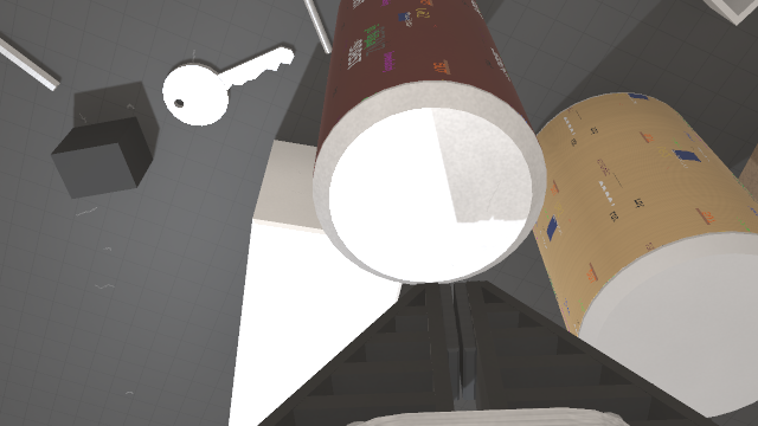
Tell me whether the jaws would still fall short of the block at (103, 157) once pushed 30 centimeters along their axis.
No
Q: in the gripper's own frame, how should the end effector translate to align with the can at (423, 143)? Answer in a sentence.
For a straight-on approach to the can at (423, 143), shift the end effector 0.6 centimeters left and 2.9 centimeters up.
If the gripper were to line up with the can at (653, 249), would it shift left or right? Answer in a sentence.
In the photo, the can at (653, 249) is found to the right of the gripper.
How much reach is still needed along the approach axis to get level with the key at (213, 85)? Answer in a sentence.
Projected onto the approach axis, the distance from the fingertips to the key at (213, 85) comes to 14.9 centimeters.
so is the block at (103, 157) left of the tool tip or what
Yes
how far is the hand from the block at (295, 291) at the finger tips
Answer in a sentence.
From the fingertips, the distance to the block at (295, 291) comes to 11.9 centimeters.
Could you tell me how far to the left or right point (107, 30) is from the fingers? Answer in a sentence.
With respect to the gripper tips, the lateral displacement of point (107, 30) is 12.0 centimeters left.
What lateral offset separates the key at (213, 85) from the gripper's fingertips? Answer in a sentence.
The horizontal offset in the image from the tool tip to the key at (213, 85) is 8.1 centimeters left.
